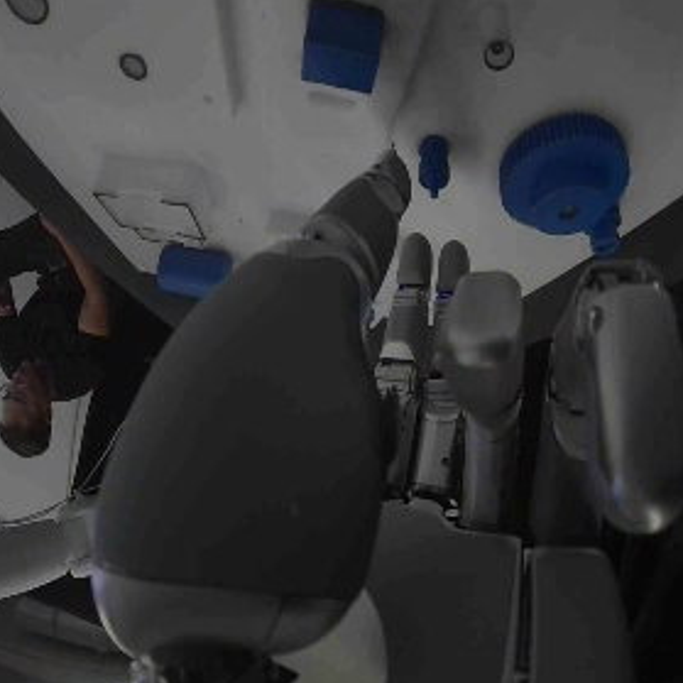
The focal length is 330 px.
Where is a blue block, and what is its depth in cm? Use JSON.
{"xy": [341, 40], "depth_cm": 8.1}
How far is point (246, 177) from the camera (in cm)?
17.8
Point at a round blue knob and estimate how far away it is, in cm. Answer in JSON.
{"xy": [561, 175], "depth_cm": 11.6}
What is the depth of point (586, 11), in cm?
7.3
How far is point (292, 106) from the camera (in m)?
0.121
